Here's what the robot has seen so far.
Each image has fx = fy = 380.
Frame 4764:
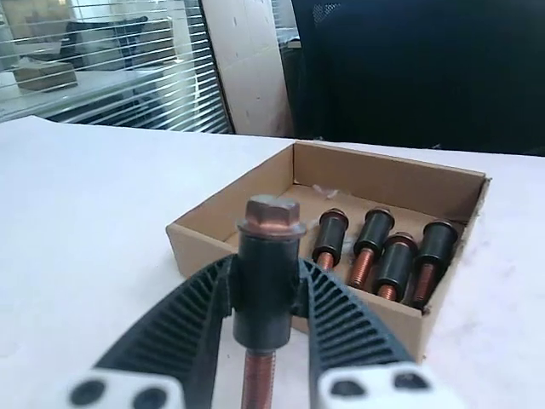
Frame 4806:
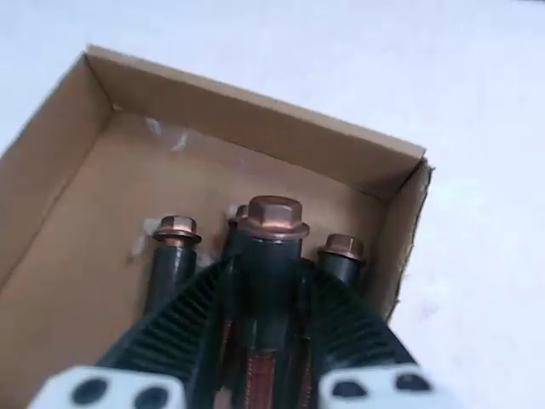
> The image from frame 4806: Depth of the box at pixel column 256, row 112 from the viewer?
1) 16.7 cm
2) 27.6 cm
1) 16.7 cm
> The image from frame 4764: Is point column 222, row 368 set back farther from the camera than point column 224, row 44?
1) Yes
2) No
2) No
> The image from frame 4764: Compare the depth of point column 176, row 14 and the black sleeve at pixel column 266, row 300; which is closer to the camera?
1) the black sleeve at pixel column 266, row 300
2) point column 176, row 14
1) the black sleeve at pixel column 266, row 300
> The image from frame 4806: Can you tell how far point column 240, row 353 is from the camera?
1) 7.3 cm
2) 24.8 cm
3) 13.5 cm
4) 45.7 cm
3) 13.5 cm
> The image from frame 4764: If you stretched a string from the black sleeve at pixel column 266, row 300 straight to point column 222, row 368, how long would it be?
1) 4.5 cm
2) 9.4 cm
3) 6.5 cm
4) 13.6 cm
2) 9.4 cm
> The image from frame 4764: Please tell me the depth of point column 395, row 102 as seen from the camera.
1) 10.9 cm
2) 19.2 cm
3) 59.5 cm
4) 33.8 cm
3) 59.5 cm
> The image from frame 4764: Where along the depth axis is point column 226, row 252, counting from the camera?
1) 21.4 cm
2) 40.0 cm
1) 21.4 cm
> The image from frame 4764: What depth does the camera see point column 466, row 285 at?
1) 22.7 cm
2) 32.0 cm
1) 22.7 cm
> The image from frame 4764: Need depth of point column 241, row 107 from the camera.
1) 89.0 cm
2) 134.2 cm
2) 134.2 cm
